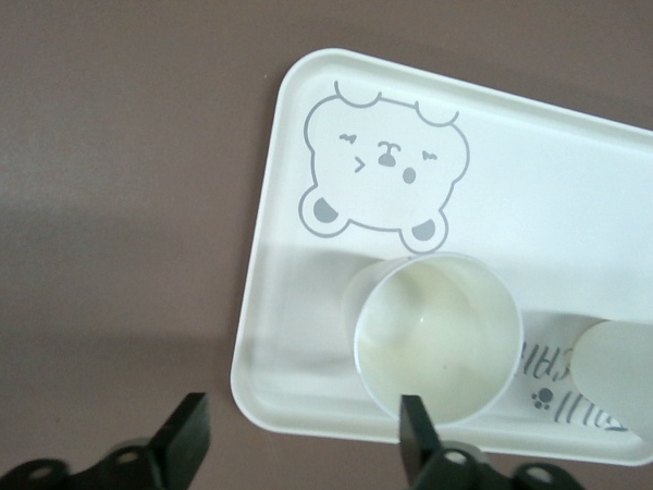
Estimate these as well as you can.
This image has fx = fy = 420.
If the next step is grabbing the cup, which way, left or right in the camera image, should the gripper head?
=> right
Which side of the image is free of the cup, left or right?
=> left
